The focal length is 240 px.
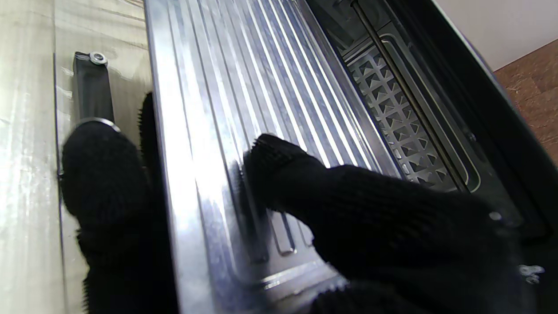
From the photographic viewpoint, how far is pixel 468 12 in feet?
1.256

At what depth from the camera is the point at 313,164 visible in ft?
0.285

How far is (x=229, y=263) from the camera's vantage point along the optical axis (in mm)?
84

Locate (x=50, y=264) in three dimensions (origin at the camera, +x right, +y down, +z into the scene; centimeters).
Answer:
(-11.5, 5.4, 11.7)

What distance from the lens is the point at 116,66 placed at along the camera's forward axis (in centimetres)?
19.0

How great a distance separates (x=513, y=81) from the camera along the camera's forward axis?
34.6 centimetres

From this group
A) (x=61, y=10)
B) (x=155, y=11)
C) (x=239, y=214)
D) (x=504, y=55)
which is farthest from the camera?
(x=504, y=55)

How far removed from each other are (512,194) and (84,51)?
28.5 cm

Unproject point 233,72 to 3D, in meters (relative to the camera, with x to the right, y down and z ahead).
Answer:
(-0.026, -0.049, 0.138)

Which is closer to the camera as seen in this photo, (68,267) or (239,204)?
(239,204)

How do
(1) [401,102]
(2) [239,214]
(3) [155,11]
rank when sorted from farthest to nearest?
(1) [401,102], (3) [155,11], (2) [239,214]

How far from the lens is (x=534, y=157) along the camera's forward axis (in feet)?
0.383

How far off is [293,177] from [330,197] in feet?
0.056

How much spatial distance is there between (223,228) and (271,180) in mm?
25

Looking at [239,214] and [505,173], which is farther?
[505,173]

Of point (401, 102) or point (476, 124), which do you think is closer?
point (476, 124)

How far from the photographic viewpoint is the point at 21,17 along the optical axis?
153 mm

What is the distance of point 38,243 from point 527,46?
21.72 inches

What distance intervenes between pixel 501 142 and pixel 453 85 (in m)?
0.038

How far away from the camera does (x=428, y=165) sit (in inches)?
11.04

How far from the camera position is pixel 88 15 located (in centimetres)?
19.0

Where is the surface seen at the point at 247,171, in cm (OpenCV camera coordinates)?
(-1.4, 0.6, 11.1)

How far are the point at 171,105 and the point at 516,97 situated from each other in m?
0.455
